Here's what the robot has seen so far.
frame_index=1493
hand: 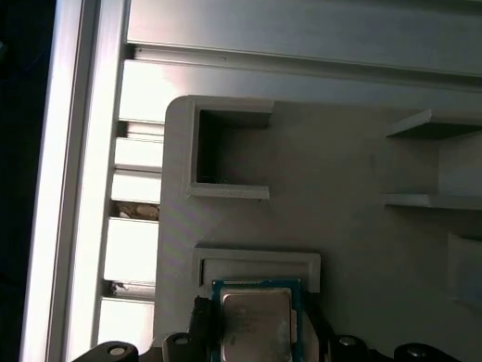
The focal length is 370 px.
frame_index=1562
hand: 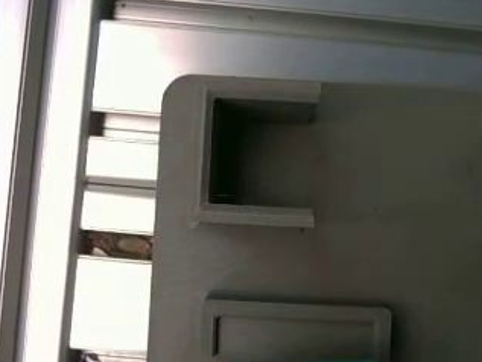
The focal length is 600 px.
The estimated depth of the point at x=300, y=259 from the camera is 194 mm.
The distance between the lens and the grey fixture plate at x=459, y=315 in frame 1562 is 193 mm.
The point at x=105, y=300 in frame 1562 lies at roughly 203 mm from the camera.
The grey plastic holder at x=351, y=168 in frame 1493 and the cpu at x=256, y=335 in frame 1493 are 89 mm apart.
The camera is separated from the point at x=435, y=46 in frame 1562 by 206 mm.
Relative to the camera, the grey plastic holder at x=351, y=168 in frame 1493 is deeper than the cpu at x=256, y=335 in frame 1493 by 26 mm.
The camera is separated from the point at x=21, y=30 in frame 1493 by 995 mm.
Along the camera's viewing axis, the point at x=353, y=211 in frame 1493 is 179 mm out.
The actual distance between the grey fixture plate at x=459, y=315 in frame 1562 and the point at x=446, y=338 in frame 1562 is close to 9 mm.
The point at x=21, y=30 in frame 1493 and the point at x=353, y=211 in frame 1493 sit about 1145 mm from each other.
